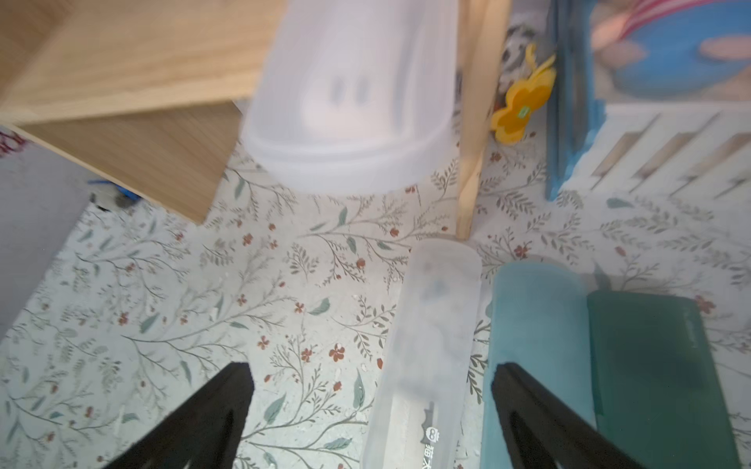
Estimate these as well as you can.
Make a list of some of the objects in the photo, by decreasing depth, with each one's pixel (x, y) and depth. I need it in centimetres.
yellow flower toy: [509, 123], 30.4 cm
small blue object: [539, 322], 24.4 cm
translucent white plastic container: [415, 419], 24.0 cm
small blue object: [575, 117], 23.4 cm
wooden shelf: [107, 57], 19.3 cm
translucent white plastic container: [351, 96], 8.3 cm

